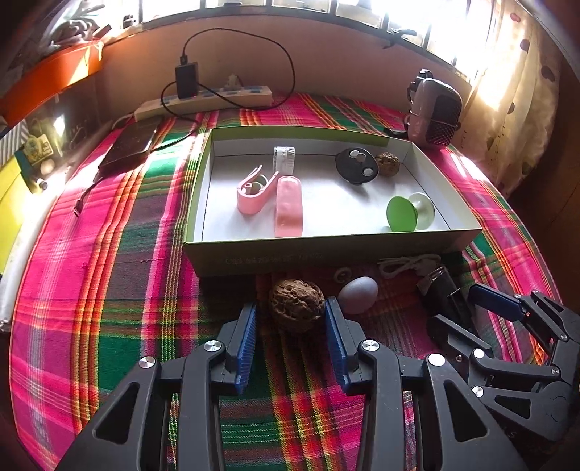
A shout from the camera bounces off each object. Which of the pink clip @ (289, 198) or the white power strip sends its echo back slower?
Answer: the white power strip
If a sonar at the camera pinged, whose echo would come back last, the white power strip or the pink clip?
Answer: the white power strip
